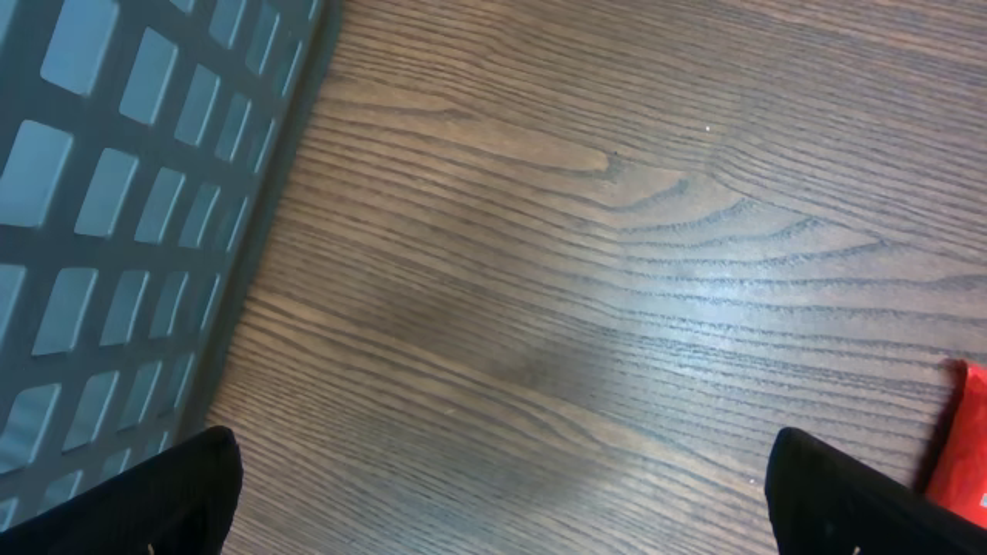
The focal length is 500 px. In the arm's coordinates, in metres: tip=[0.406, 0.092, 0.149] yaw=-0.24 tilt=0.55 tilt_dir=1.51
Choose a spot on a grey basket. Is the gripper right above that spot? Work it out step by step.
Grey basket: at (159, 90)
Going straight down, the gripper lands at: (527, 372)
Error right in the image ≈ -0.108 m
Error up in the image ≈ 0.095 m
Image right, in the arm's axes = (cos(yaw), sin(yaw)) = (cos(-0.24), sin(-0.24)) = (0.971, -0.238)
Image up, in the arm's axes = (-sin(yaw), cos(yaw)) = (0.238, 0.971)
Move = error right × image right + error up × image up = -0.108 × (0.971, -0.238) + 0.095 × (0.238, 0.971) = (-0.082, 0.118) m
Target = tip + move = (0.406, 0.092) + (-0.082, 0.118) = (0.324, 0.210) m
Length of the move = √((-0.082)² + 0.118²) = 0.144 m
Lined up (within 0.02 m)? 0.144 ≥ 0.02, so no
